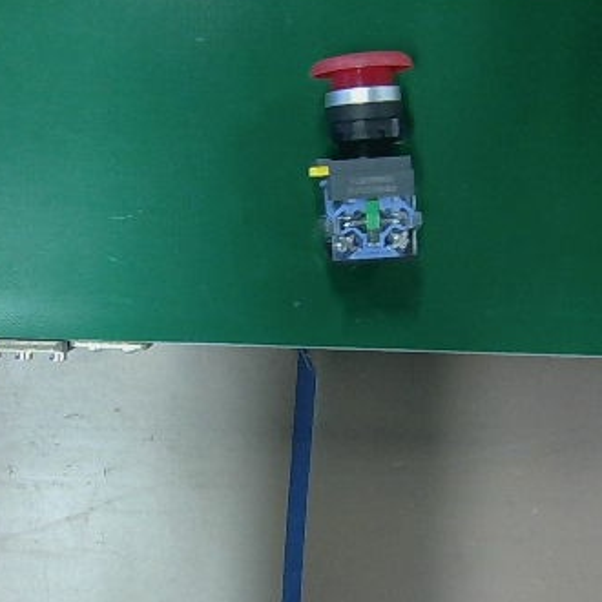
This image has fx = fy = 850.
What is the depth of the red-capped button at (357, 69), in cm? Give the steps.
True size ≈ 4.1 cm
Endpoints: (311, 73), (412, 65)
Size in the image = √((412 - 311)² + (73 - 65)²) = 101 px
Depth = focal length · true size / size in the image = 850 · 4.1 / 101 = 34.5 cm
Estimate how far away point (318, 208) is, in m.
0.355
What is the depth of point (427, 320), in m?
0.362
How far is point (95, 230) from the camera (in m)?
0.355
